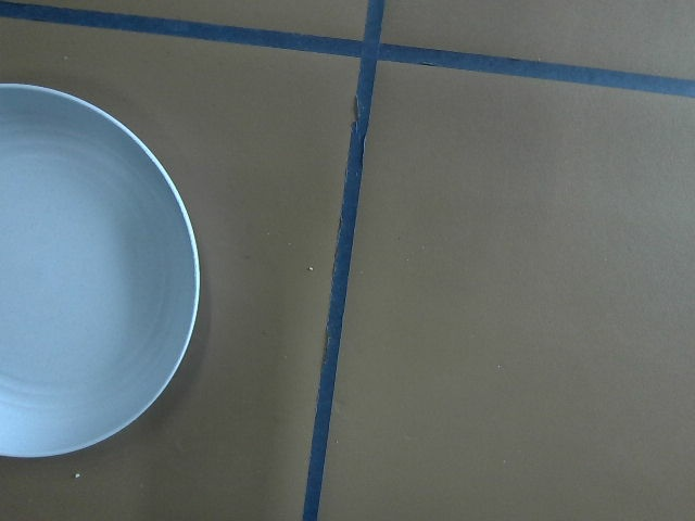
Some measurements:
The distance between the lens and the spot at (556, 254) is thirty-two centimetres.
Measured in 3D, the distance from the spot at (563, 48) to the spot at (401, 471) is twenty-nine centimetres.
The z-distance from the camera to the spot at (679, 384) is thirty-three centimetres.
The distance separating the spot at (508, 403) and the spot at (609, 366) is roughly seven centimetres.
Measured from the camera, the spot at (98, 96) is thirty-two centimetres away.
